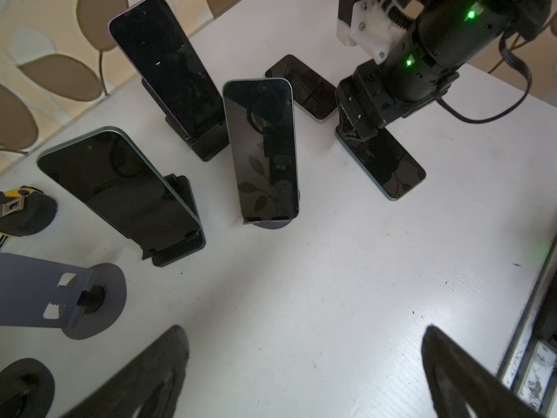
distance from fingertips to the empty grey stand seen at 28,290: 0.31 m
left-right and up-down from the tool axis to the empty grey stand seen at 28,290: 0.27 m to the left and 0.09 m down
